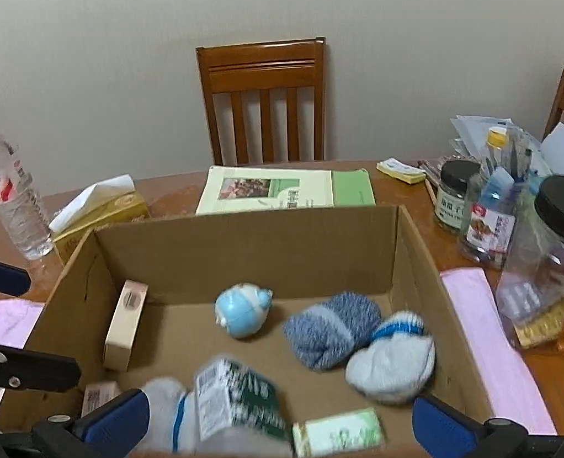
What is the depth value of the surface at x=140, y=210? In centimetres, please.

Around 50.2 cm

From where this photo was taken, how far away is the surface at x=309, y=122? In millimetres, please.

Around 1277 mm

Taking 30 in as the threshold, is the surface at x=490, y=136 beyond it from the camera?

No

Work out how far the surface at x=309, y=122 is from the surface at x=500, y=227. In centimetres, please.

Around 94.7 cm

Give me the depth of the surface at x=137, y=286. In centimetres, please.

Around 37.8 cm

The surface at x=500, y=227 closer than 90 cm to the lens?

Yes

